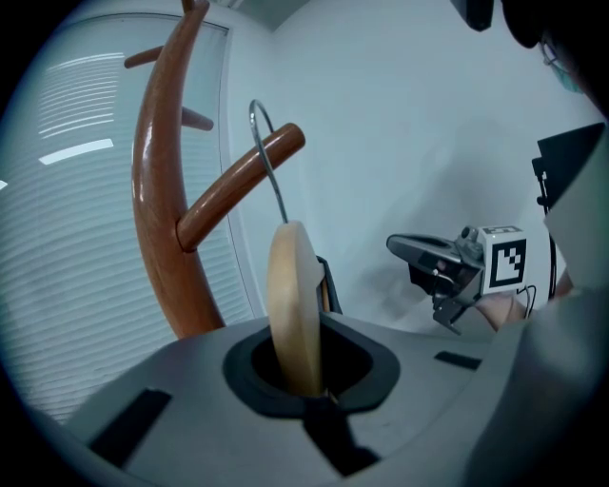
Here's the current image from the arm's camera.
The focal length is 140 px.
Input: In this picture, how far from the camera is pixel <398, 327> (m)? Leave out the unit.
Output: 0.365
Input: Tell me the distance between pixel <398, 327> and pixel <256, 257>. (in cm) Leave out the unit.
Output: 53.3
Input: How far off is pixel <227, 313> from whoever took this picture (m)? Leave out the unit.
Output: 0.461
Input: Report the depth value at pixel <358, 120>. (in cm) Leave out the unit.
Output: 33.7
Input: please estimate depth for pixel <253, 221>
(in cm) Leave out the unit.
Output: 48.5
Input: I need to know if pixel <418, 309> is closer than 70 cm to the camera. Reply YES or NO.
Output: YES
